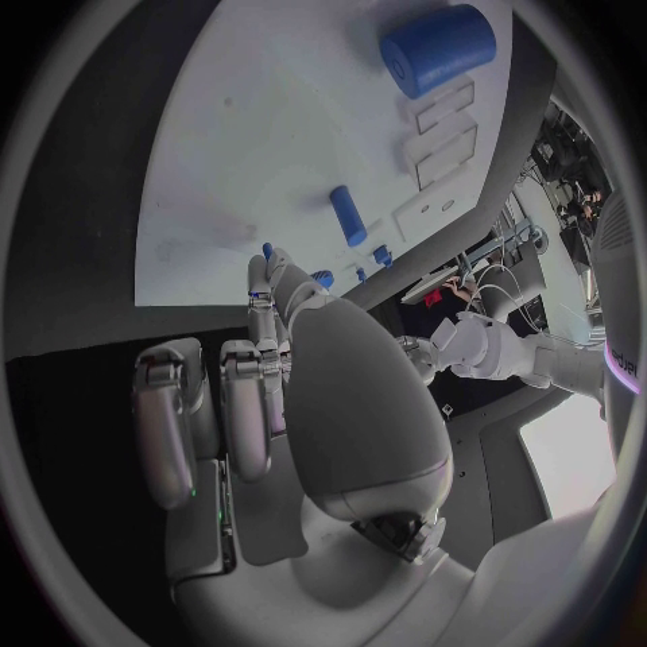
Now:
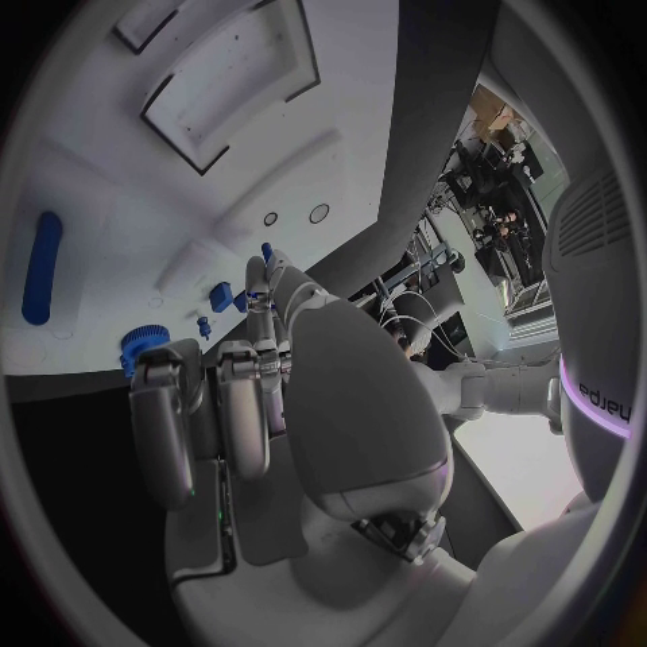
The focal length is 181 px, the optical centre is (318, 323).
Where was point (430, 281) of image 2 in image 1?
[513, 258]
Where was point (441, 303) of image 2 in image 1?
[524, 284]
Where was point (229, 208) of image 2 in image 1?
[409, 200]
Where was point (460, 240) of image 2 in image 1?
[544, 216]
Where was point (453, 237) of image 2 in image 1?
[537, 212]
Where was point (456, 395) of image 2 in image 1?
[530, 361]
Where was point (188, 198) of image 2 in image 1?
[395, 193]
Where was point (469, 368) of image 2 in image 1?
[543, 341]
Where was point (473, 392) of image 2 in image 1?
[543, 362]
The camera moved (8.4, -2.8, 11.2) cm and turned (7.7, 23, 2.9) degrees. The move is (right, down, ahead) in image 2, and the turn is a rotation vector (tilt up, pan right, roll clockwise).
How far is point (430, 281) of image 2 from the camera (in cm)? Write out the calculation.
In image 1: (513, 258)
Lens distortion: too large to triangulate
Depth by eye ≈ 130.8 cm
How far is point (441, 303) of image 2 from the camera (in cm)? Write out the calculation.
In image 1: (524, 284)
Lens distortion: too large to triangulate
Depth by eye ≈ 128.3 cm
